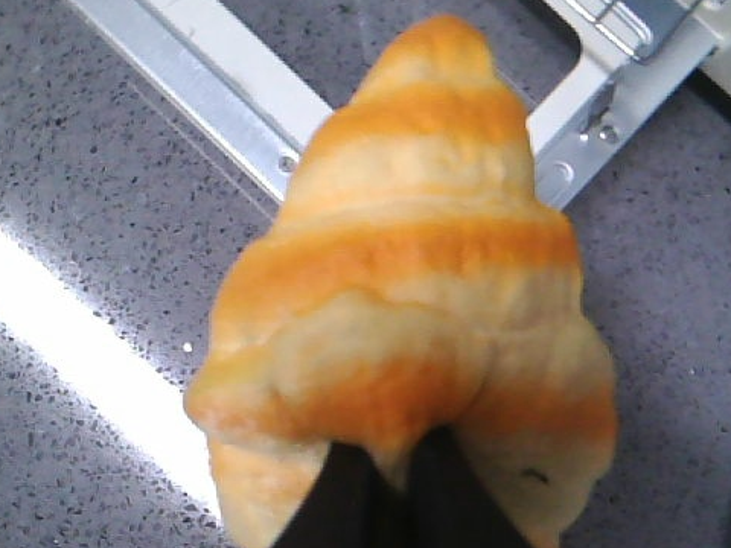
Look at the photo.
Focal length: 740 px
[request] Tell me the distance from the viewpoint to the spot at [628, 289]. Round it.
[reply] Roughly 12 inches
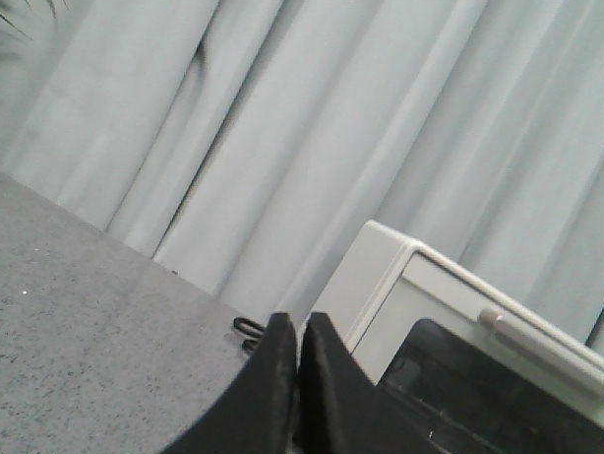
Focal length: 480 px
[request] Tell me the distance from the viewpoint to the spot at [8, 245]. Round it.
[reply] Roughly 18 inches
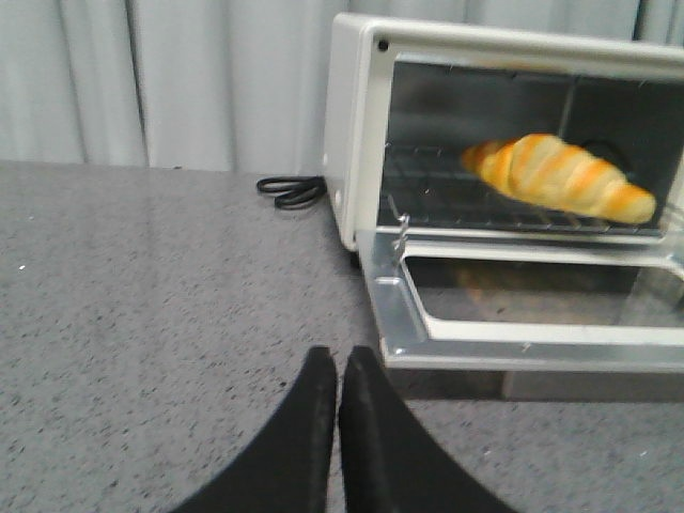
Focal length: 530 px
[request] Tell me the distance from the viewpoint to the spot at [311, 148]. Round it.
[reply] Roughly 27 inches
